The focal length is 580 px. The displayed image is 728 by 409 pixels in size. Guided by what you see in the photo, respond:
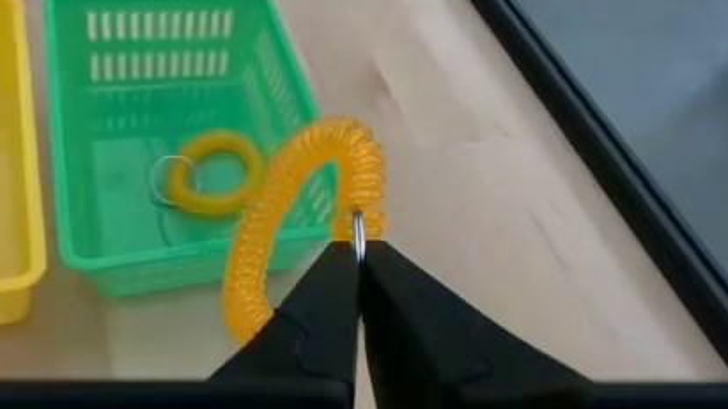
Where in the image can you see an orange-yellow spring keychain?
(300, 227)

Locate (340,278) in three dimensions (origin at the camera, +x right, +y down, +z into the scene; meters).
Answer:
(-0.004, 0.011, 0.087)

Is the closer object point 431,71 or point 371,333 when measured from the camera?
point 371,333

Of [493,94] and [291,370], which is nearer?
[291,370]

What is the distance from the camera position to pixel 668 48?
7.338 feet

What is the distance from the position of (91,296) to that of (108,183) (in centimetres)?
5.6

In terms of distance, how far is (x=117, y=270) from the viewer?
191mm

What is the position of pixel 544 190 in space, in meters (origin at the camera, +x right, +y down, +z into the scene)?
(0.105, -0.009, 0.353)

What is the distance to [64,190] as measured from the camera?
193 millimetres

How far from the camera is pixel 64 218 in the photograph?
186 millimetres

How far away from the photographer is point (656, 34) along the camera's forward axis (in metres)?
2.273

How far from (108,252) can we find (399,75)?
0.217 metres

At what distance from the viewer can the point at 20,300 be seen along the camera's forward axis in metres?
0.187

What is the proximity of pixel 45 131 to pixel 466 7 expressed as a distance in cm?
31.8

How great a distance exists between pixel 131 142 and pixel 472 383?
257 mm

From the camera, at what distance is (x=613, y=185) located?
1.190ft

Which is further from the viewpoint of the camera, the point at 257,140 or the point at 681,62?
the point at 681,62

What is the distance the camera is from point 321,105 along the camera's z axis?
13.25 inches
